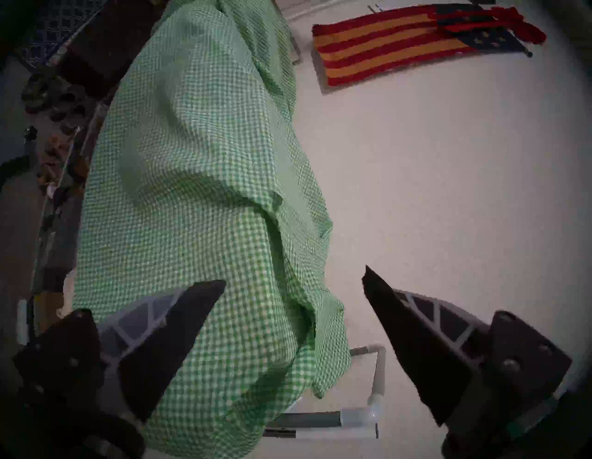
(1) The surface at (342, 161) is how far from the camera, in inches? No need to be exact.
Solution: Around 23 inches.
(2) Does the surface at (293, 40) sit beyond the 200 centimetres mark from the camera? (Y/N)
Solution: N.
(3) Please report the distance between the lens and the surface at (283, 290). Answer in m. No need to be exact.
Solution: Around 0.21 metres.
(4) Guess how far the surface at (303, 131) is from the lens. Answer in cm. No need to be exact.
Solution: Around 65 centimetres.
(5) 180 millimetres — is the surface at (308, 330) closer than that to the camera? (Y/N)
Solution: N.
